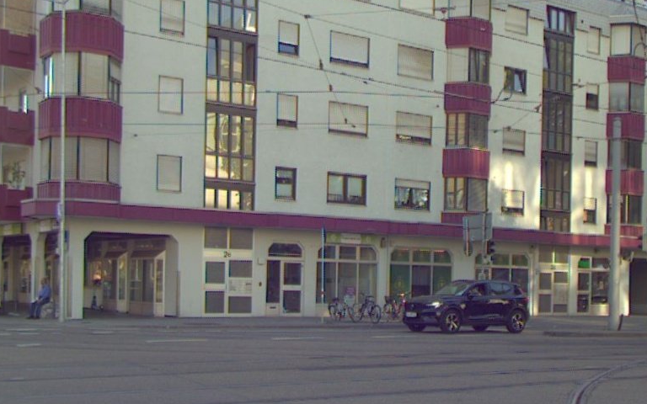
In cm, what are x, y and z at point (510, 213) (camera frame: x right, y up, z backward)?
(882, -53, -3948)

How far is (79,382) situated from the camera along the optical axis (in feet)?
35.6

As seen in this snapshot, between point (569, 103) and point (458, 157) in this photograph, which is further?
point (569, 103)

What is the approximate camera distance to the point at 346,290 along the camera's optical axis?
34577 millimetres

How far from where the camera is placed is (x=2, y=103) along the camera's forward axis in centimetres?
3079

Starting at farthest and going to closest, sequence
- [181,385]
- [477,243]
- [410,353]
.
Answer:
[477,243] → [410,353] → [181,385]

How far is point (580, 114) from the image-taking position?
138ft

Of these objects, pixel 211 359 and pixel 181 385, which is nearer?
pixel 181 385

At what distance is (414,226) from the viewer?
34852 mm

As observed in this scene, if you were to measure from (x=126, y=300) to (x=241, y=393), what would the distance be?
78.7ft

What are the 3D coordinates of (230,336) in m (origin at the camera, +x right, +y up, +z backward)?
(-2.18, -3.00, -19.05)

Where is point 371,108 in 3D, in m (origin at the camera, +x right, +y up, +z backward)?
(2.01, 3.73, -35.43)

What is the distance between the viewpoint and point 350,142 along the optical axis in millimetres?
34760

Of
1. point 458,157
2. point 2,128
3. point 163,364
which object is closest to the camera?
point 163,364

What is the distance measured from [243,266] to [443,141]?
36.5ft

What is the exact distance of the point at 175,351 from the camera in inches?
599

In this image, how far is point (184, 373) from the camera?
39.6 ft

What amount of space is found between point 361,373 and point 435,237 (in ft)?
80.9

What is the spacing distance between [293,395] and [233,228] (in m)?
21.7

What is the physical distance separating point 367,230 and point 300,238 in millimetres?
3222

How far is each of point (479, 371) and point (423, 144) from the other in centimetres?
2445

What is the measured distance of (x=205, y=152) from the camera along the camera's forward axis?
1239 inches
